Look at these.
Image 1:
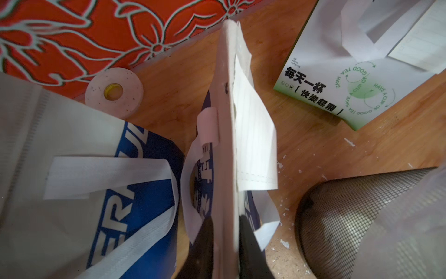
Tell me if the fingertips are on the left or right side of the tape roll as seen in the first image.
Right.
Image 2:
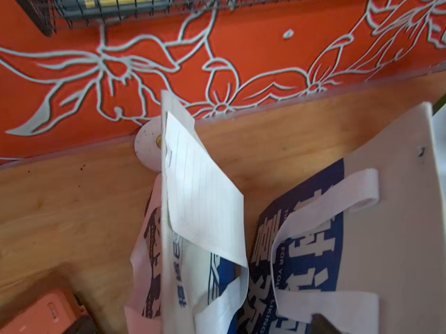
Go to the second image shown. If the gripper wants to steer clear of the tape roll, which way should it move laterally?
Right.
